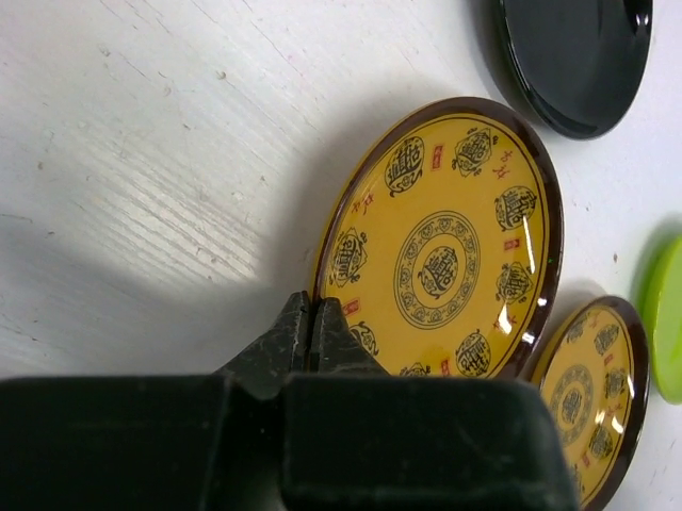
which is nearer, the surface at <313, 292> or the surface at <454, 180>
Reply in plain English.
Of the surface at <313, 292> and the surface at <454, 180>, nearest the camera position is the surface at <313, 292>.
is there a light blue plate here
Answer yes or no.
no
